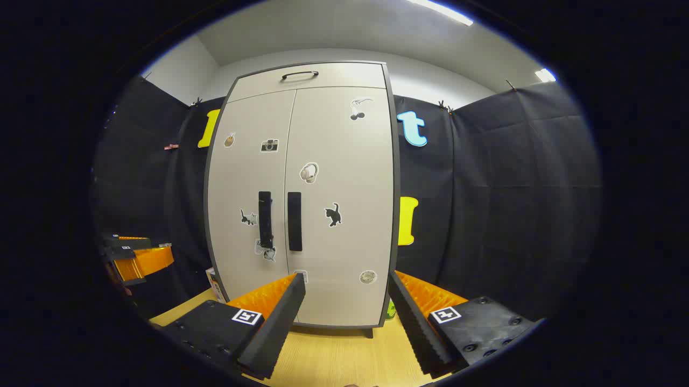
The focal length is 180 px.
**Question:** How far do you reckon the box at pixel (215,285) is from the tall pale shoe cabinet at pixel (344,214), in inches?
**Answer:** 23.0

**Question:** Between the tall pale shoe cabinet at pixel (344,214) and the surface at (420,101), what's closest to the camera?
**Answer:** tall pale shoe cabinet at pixel (344,214)

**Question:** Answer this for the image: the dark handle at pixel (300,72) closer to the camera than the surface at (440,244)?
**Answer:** Yes.

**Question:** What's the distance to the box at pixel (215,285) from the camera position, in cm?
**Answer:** 42.1

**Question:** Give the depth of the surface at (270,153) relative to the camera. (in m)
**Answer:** 0.386

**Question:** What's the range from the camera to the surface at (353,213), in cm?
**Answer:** 38.5

